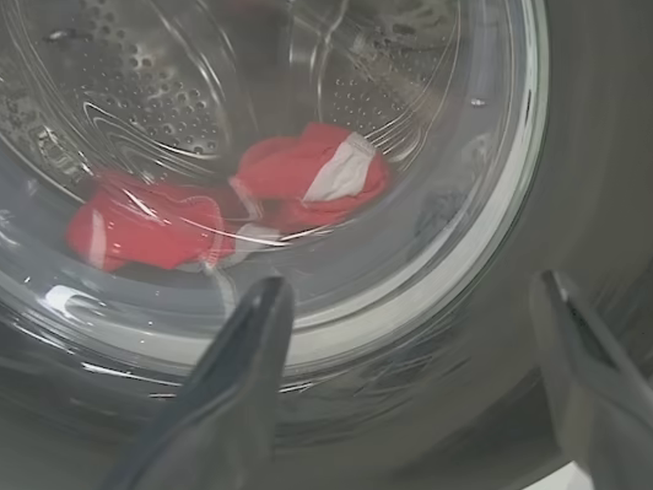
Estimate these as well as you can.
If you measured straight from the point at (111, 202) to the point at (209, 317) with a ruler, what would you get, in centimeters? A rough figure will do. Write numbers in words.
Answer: Nine centimetres
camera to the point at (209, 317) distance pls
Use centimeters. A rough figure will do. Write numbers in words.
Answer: Thirty-seven centimetres
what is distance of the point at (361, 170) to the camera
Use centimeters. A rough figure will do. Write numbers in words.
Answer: Thirty-eight centimetres
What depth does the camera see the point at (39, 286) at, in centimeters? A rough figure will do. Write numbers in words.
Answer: Thirty-five centimetres
